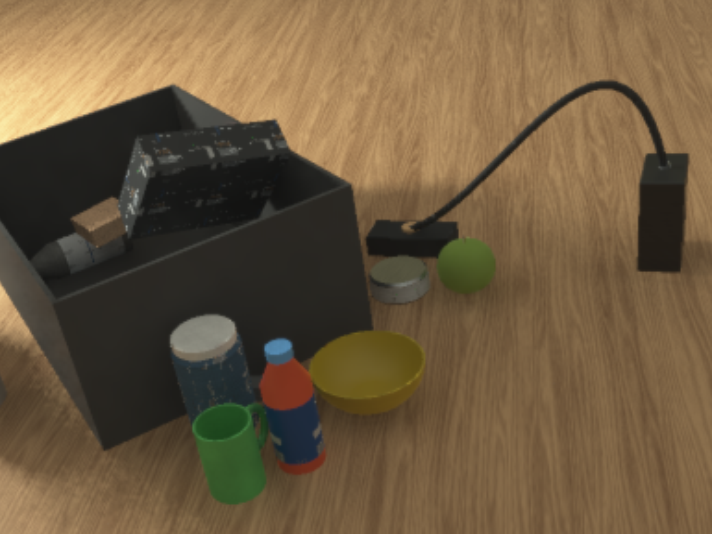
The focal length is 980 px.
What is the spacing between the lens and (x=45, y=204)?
5.401ft

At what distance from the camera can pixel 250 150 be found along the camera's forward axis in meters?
1.330

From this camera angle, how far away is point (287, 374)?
3.449 feet

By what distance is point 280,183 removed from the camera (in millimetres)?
1426

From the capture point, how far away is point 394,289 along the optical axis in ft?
4.517

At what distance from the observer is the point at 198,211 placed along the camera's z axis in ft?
4.545

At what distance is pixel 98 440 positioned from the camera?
1.194 meters

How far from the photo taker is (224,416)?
109.3 cm

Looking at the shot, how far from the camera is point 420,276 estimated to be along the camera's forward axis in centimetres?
138.7
